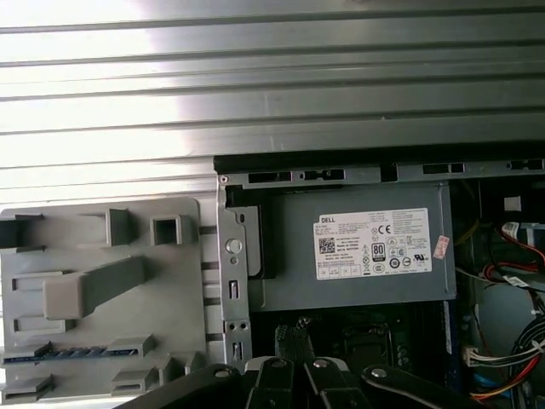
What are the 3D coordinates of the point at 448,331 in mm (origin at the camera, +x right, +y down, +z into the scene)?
(181, 126, 342)

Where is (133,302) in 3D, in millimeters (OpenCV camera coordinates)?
(-150, 102, 366)

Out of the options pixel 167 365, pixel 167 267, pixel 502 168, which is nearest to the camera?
pixel 502 168

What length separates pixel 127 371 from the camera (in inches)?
14.29

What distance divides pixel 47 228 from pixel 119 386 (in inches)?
7.35

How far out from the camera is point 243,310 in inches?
8.13

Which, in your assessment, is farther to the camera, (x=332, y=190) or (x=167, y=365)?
(x=167, y=365)

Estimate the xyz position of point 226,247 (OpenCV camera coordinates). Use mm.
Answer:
(-28, 24, 207)

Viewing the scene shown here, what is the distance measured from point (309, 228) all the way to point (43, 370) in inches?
13.65

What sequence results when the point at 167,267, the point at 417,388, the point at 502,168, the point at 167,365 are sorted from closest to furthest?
the point at 417,388 < the point at 502,168 < the point at 167,365 < the point at 167,267

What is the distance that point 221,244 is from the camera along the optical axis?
0.207m

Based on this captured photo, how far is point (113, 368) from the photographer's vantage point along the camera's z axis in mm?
364

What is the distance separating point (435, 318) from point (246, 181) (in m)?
0.271

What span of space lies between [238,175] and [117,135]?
0.233 m

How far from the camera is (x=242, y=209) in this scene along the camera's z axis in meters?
0.208

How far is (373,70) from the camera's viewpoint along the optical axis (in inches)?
15.19

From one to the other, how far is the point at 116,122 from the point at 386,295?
13.11 inches

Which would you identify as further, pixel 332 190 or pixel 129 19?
pixel 129 19

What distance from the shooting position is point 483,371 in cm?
33.9

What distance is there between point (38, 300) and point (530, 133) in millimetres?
583

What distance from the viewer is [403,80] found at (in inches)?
15.20

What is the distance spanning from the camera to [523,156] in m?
0.216

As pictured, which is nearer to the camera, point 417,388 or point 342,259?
point 417,388
